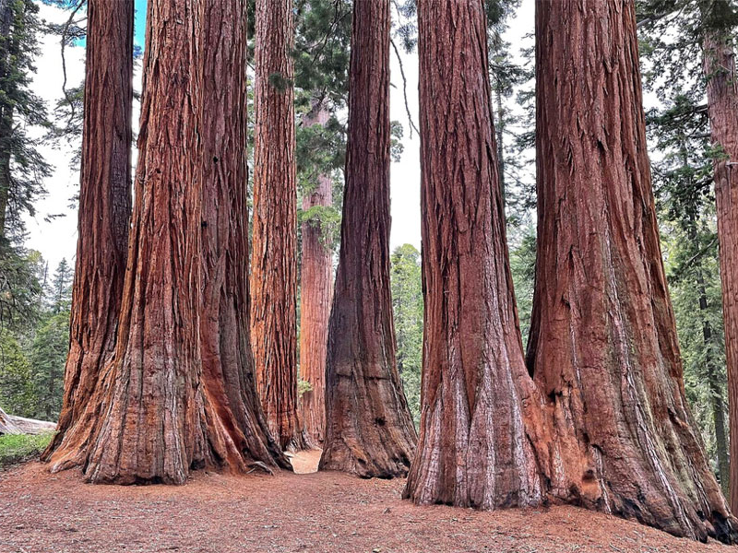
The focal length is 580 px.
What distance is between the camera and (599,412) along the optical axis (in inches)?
164

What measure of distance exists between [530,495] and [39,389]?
27.9m

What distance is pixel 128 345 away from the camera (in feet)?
18.1

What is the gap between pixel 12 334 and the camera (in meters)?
26.3

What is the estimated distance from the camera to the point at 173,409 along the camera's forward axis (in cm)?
542

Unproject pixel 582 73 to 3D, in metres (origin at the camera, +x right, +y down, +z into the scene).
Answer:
(1.77, -1.68, 4.79)

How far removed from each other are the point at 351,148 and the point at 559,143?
12.2ft

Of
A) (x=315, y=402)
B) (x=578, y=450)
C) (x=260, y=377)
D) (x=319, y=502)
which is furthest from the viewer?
(x=315, y=402)

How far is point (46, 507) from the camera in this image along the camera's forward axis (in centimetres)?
412

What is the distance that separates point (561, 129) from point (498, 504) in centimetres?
301

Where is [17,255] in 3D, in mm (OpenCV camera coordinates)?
(-9815, -580, 16062)

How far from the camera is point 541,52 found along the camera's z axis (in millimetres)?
5194

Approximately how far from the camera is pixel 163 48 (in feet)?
19.8

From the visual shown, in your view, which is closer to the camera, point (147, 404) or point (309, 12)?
point (147, 404)

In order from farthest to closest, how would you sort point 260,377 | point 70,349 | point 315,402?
point 315,402, point 260,377, point 70,349

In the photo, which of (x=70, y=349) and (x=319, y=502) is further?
(x=70, y=349)

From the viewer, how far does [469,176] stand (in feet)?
16.1

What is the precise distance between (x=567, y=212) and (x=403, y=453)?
12.0 ft

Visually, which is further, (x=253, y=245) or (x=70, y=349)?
(x=253, y=245)

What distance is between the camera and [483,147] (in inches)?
197

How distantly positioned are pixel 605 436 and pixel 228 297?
4.46 meters

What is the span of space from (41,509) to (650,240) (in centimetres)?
498

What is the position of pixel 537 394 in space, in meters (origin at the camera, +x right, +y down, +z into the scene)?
(1.29, 0.91, 4.43)
